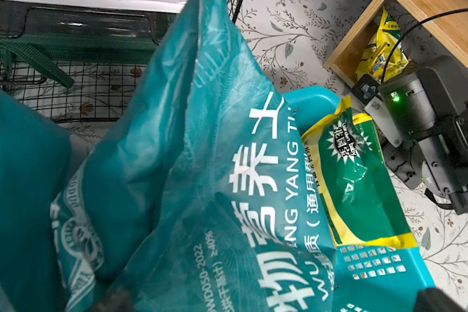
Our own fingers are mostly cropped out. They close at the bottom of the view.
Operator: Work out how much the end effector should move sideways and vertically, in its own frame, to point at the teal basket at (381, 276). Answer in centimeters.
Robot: Right by 12.8 centimeters / down by 20.1 centimeters.
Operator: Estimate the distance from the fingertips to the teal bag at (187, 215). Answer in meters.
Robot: 0.072 meters.
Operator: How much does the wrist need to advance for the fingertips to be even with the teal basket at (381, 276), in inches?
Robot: 6.8 inches.
